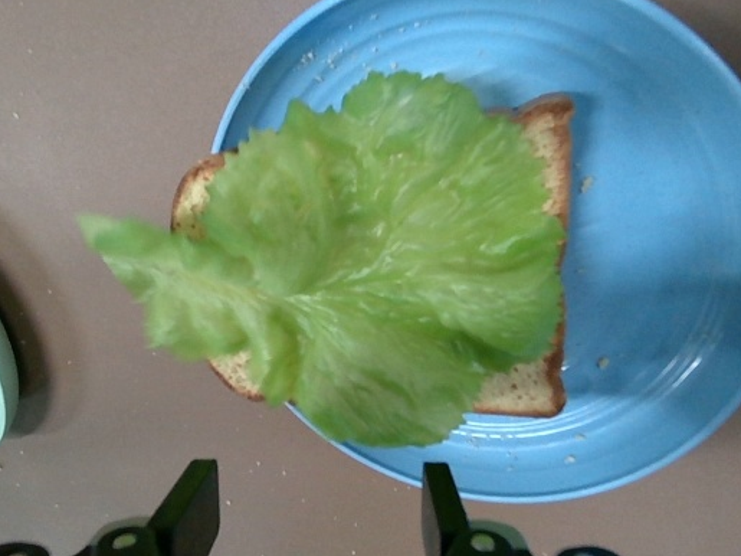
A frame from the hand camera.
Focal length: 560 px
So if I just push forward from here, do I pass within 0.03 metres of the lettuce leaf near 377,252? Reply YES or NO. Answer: NO
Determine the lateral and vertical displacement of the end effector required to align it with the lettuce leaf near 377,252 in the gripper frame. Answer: 0.017 metres to the right, 0.069 metres up
